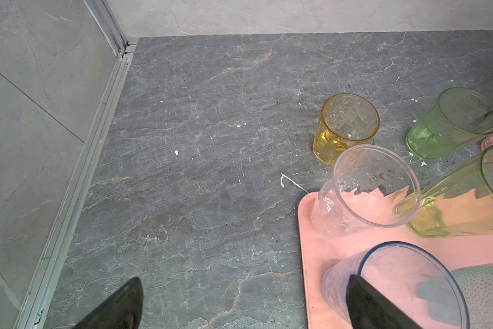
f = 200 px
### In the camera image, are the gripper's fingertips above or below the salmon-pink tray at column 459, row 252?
Below.

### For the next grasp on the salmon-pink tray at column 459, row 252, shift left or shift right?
Right.

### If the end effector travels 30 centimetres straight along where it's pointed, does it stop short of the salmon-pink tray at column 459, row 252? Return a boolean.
False

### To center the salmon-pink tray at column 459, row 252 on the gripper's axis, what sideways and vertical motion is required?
Right: 32.3 centimetres, then down: 14.7 centimetres.

